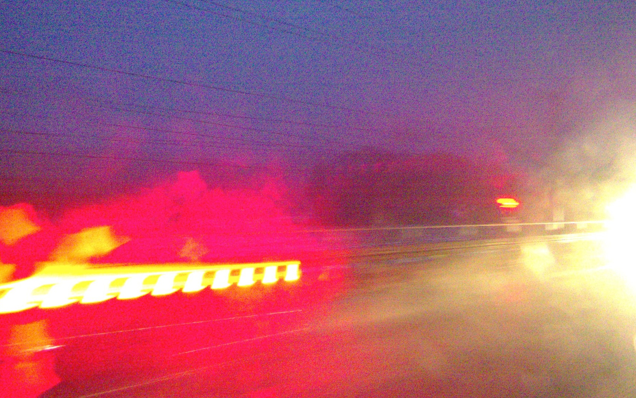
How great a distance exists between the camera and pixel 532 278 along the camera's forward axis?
706 cm

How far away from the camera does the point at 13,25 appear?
1178mm

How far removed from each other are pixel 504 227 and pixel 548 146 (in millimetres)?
4868

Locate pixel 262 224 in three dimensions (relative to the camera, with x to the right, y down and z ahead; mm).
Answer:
(-403, 179, 2478)

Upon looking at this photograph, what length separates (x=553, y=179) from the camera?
1442 cm

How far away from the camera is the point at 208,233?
222 centimetres

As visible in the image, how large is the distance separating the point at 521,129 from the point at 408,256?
1079 centimetres

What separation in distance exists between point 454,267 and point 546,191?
29.8 ft

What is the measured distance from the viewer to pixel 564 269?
26.4 feet

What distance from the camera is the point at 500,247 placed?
10.5 m

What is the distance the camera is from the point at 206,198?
7.74ft

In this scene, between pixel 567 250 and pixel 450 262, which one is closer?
pixel 450 262

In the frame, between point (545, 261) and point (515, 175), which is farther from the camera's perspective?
point (515, 175)

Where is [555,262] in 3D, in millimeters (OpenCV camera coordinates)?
(6811, 1751, 9720)

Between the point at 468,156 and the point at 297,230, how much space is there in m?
17.1

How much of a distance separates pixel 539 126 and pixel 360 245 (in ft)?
43.1

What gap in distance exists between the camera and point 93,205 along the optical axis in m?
1.84

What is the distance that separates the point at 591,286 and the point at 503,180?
7062 millimetres

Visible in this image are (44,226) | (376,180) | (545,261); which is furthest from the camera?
(376,180)

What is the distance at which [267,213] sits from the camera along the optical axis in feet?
8.56

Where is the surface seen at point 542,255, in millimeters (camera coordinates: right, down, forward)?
(6712, 1630, 10130)

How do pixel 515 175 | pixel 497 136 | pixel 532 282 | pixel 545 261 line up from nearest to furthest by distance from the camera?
pixel 532 282 < pixel 545 261 < pixel 515 175 < pixel 497 136
